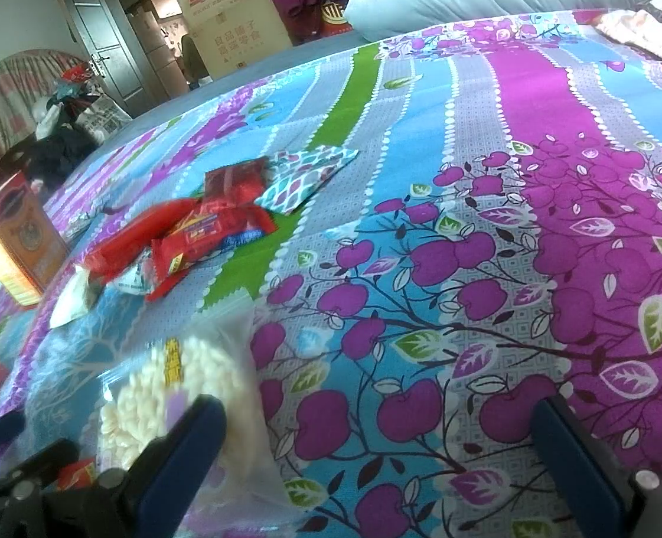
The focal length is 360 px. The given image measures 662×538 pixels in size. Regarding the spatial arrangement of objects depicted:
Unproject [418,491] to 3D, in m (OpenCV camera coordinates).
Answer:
(0.025, 0.066, 0.091)

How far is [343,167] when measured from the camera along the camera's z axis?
259mm

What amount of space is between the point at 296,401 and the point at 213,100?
2.508ft

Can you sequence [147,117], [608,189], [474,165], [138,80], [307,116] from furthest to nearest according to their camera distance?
[138,80] → [147,117] → [307,116] → [474,165] → [608,189]

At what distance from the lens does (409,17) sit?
0.594 m

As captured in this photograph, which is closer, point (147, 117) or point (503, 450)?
point (503, 450)

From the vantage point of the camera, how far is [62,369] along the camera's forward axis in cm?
21.4

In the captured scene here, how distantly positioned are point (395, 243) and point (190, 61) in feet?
14.988

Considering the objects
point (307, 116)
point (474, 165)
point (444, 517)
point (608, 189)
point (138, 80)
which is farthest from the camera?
point (138, 80)

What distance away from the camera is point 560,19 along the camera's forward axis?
0.422 meters

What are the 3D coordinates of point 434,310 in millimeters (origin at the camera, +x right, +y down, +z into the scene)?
(41, 16, 139)

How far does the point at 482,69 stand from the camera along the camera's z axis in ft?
1.106

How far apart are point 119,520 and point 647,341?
0.534ft

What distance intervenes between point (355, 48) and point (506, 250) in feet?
2.040

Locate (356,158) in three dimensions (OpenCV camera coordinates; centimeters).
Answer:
(1.8, -8.3, 26.3)

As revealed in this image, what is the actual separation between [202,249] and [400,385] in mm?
157

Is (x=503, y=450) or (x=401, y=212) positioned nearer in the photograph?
(x=503, y=450)

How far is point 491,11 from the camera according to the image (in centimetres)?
51.1

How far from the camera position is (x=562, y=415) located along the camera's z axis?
7.6 cm

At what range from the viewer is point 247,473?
106 millimetres

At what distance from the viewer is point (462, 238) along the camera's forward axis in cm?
16.3

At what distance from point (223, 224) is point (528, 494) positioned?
221 millimetres

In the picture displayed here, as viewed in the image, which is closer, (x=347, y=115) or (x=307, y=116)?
(x=347, y=115)
